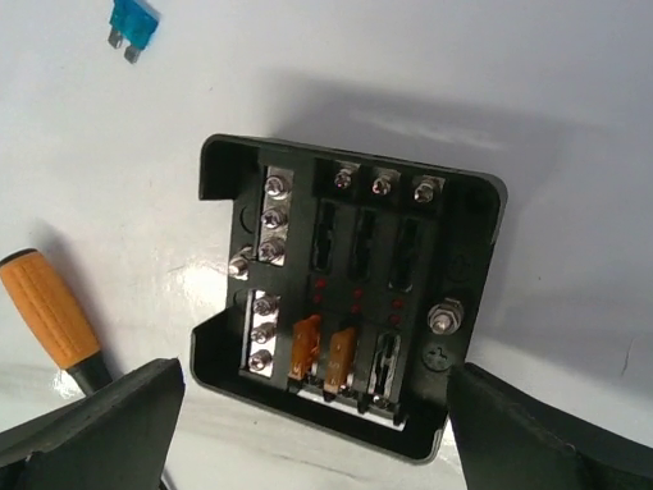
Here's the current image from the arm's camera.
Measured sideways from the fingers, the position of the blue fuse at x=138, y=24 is 0.063 meters to the left.
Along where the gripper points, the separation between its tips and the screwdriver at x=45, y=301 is 0.063 meters.
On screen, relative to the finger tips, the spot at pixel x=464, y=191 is higher.
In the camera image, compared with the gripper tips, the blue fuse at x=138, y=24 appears higher.
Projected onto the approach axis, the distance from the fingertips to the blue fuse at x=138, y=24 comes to 0.116 meters.
